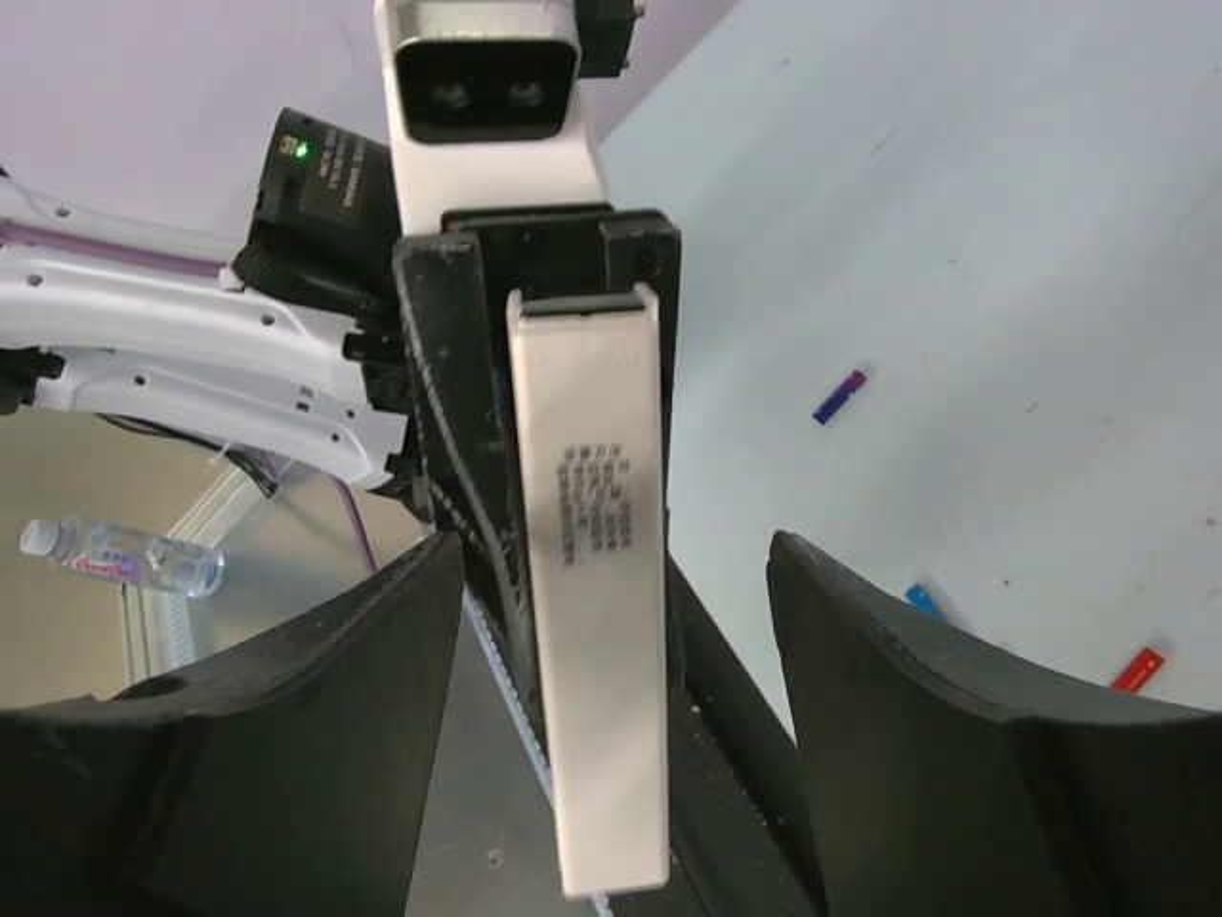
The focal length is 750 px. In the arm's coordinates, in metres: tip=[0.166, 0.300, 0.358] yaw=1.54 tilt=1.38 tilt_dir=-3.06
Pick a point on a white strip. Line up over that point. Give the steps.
White strip: at (587, 363)
Where the gripper would land: (648, 566)
Offset right in the picture: about 0.007 m (measured parallel to the ground, though from here the point appears left of the landing spot)
Offset up in the picture: about 0.030 m
Picture right, in the arm's axes = (cos(yaw), sin(yaw)) = (cos(1.54), sin(1.54)) = (0.031, 1.000)
Picture up, in the arm's axes = (-sin(yaw), cos(yaw)) = (-1.000, 0.031)
Move = offset right * picture right + offset up * picture up = 0.007 * (0.031, 1.000) + 0.030 * (-1.000, 0.031) = (-0.030, 0.008) m
New position = tip + move = (0.166, 0.300) + (-0.030, 0.008) = (0.136, 0.308) m
Length of the move = sqrt((-0.030)^2 + 0.008^2) = 0.031 m
Lined up before the move (within 0.02 m)? 0.031 >= 0.02, so no
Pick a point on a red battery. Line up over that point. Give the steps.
Red battery: at (1148, 660)
Where the gripper would land: (648, 566)
Offset right in the picture: about 0.104 m
Offset up in the picture: about 0.021 m (measured parallel to the ground, though from here the point appears below the landing spot)
Picture right, in the arm's axes = (cos(yaw), sin(yaw)) = (cos(1.54), sin(1.54)) = (0.031, 1.000)
Picture up, in the arm's axes = (-sin(yaw), cos(yaw)) = (-1.000, 0.031)
Move = offset right * picture right + offset up * picture up = 0.104 * (0.031, 1.000) + 0.021 * (-1.000, 0.031) = (-0.018, 0.105) m
New position = tip + move = (0.166, 0.300) + (-0.018, 0.105) = (0.148, 0.405) m
Length of the move = sqrt((-0.018)^2 + 0.105^2) = 0.107 m
Lined up before the move (within 0.02 m)? 0.107 >= 0.02, so no
